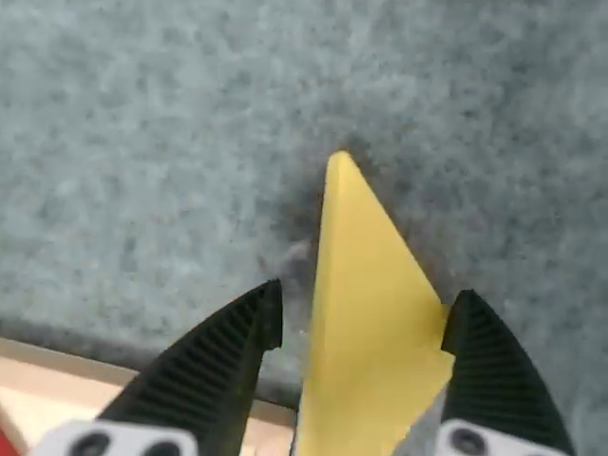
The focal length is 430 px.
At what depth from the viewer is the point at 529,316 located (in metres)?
0.12

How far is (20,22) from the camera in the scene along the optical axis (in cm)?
11.0

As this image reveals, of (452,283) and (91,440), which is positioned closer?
(91,440)

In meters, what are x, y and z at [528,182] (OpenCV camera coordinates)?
(0.058, -0.010, 0.109)

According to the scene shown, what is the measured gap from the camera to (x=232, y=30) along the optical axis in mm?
107

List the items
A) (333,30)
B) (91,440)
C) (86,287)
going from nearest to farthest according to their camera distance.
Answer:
(91,440)
(333,30)
(86,287)

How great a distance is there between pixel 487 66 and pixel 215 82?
0.219 ft

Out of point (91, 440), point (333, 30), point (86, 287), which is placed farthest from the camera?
point (86, 287)

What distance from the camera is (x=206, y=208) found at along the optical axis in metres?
0.12

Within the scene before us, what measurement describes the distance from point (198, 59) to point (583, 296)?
4.65 inches

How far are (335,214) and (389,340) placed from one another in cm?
3.5

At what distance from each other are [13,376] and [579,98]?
168 mm

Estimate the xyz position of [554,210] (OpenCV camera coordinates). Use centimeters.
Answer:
(6.5, -0.3, 11.1)

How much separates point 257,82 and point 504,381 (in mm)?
87

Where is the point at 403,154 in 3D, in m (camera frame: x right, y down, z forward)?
(0.027, -0.017, 0.110)

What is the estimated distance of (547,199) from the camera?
0.361ft

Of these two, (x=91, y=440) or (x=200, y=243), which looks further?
(x=200, y=243)

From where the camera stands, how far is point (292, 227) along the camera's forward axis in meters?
0.12

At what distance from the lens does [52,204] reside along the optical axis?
0.12m

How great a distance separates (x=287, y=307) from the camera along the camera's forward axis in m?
0.12

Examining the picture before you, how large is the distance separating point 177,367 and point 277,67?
0.242ft

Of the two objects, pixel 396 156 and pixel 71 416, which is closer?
pixel 396 156

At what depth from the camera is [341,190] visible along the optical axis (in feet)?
0.33
